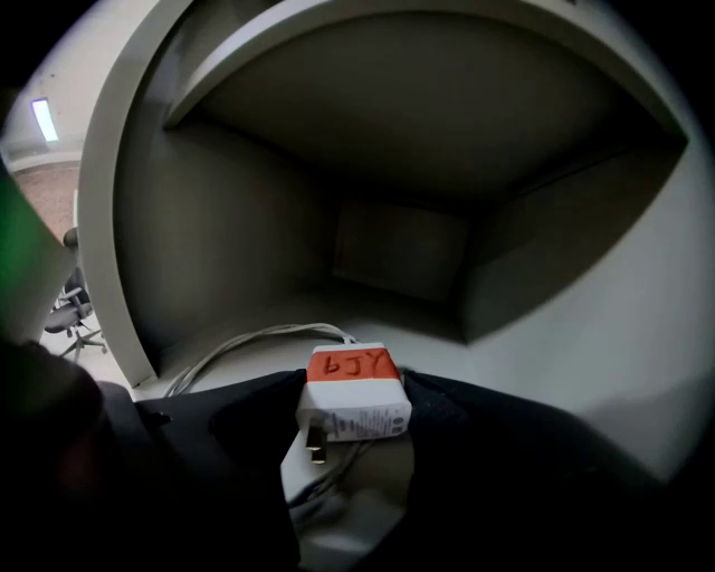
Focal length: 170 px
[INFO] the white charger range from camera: 3 inches
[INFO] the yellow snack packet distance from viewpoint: Not in this picture
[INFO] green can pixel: Green can not visible
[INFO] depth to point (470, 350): 7 inches
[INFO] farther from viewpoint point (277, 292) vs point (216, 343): Point (277, 292)
